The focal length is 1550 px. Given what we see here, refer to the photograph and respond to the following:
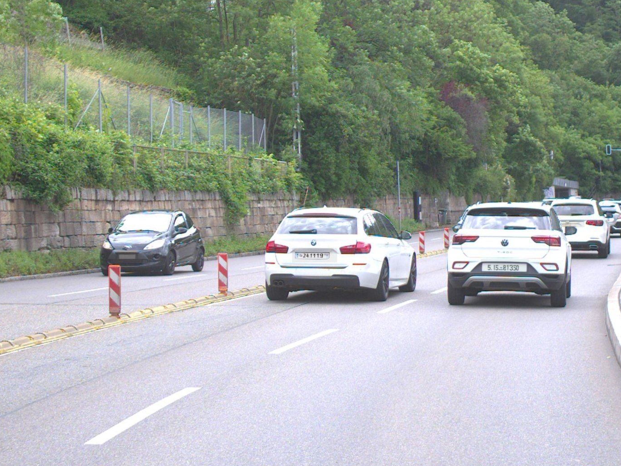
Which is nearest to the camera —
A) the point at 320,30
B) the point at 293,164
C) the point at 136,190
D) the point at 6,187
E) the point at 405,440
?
the point at 405,440

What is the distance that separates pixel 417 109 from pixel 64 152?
45.9m

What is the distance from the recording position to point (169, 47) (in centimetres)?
6992

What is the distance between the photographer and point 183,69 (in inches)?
2637

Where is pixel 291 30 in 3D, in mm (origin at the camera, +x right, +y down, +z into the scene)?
(-757, -8117, 62300)

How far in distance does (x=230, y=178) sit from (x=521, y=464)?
4065cm

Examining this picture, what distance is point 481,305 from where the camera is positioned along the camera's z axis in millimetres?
23640

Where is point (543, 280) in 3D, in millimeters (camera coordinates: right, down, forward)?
(3319, 665, 21962)

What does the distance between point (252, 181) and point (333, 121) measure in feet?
43.1

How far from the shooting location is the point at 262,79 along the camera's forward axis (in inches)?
2471

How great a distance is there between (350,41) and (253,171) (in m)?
23.1

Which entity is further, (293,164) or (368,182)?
(368,182)

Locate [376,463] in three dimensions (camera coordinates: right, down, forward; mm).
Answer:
(389, 1358, 9163)

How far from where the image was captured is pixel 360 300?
24324 mm

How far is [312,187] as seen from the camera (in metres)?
62.5

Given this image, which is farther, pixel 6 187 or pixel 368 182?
pixel 368 182

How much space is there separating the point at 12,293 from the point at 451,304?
8.10 m

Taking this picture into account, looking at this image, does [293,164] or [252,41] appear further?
[252,41]

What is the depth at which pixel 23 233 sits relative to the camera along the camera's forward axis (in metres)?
33.5

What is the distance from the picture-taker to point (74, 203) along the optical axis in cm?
3627

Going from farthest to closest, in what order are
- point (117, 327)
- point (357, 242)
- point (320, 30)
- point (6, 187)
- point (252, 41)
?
point (252, 41) → point (320, 30) → point (6, 187) → point (357, 242) → point (117, 327)

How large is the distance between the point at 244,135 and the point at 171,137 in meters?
13.6

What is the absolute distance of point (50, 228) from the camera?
34.9 meters
